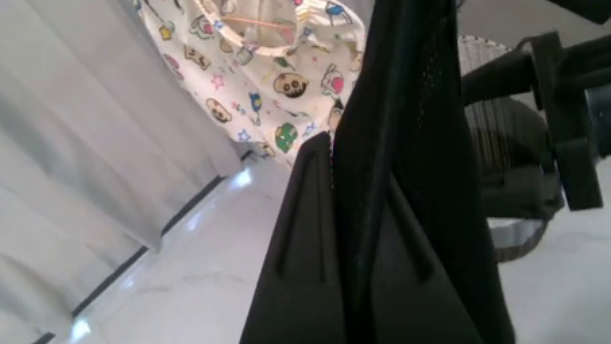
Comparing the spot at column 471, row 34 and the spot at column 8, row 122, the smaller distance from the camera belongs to the spot at column 8, row 122.
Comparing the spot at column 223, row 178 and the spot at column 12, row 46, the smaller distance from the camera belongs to the spot at column 12, row 46.
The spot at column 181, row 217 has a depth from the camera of 1.7 meters.
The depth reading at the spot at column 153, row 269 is 1.6 meters.
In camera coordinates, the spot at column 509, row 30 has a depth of 1.6 meters.
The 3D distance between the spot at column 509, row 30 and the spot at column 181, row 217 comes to 1.4 meters.
